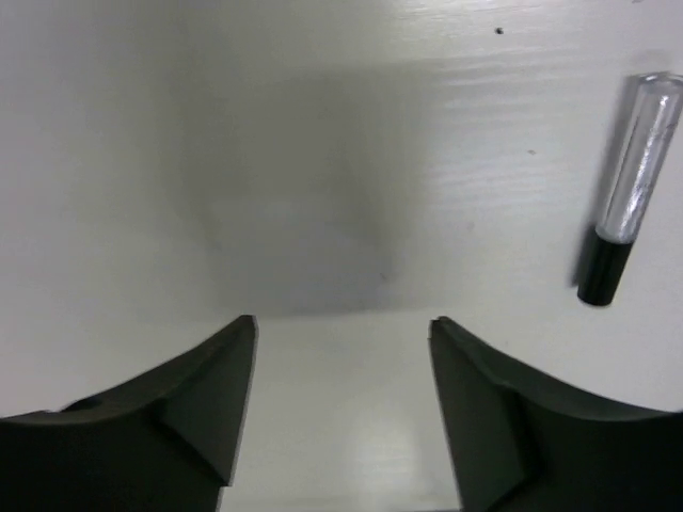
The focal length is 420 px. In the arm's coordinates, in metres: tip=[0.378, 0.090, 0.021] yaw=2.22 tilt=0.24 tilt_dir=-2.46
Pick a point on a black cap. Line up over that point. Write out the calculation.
Black cap: pixel (608, 256)
Going straight down, the gripper lands at: (342, 259)
Gap right in the picture ≈ 0.110 m
Gap up in the picture ≈ 0.007 m
Picture right, in the arm's axes = (cos(yaw), sin(yaw)) = (cos(2.22), sin(2.22)) = (-0.605, 0.797)
Picture up, in the arm's axes = (-sin(yaw), cos(yaw)) = (-0.797, -0.605)
Move = gap right × picture right + gap up × picture up = 0.110 × (-0.605, 0.797) + 0.007 × (-0.797, -0.605) = (-0.072, 0.083) m
Goal = tip + move = (0.378, 0.090) + (-0.072, 0.083) = (0.306, 0.173) m
Length of the move = √((-0.072)² + 0.083²) = 0.110 m
Lined up already (within 0.02 m)? 0.110 ≥ 0.02, so no
